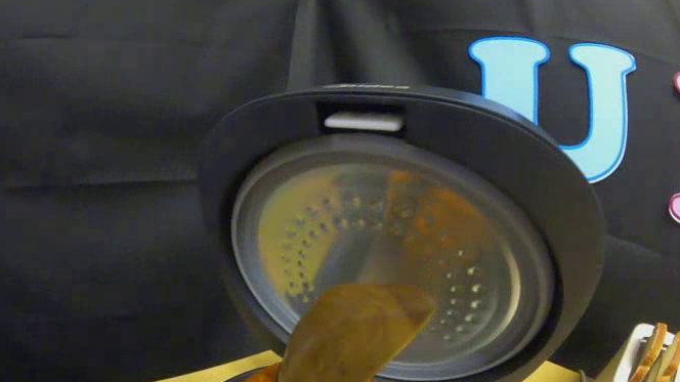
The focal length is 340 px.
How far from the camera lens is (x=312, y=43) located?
2.294ft

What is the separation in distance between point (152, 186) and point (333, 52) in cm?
62.0

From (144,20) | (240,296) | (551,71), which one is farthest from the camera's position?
(144,20)

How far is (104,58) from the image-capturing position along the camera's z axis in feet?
2.105

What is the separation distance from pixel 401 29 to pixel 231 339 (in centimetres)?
115.3

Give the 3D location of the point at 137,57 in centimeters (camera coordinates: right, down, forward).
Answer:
(-53.1, -43.1, 70.7)

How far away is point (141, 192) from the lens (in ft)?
2.561

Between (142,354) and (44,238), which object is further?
(142,354)

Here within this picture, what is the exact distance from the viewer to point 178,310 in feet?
2.883

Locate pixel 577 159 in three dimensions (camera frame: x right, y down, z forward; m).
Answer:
(0.422, -0.074, 0.472)

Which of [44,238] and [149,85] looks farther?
[149,85]

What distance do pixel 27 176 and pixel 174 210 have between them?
450 millimetres

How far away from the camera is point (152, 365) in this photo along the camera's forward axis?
0.815 m

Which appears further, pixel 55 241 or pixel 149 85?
pixel 149 85

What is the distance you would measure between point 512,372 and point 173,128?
933 mm

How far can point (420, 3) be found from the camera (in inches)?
23.32

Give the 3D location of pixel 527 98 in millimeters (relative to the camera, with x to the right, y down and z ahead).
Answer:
(342, -194, 507)

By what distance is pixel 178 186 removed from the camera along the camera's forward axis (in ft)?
2.804

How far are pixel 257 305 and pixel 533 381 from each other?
1.676 ft

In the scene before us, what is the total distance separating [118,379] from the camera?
723 millimetres

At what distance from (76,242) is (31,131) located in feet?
1.187

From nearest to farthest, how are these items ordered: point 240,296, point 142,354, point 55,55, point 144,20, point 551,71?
1. point 240,296
2. point 551,71
3. point 55,55
4. point 144,20
5. point 142,354

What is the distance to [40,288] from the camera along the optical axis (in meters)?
0.565
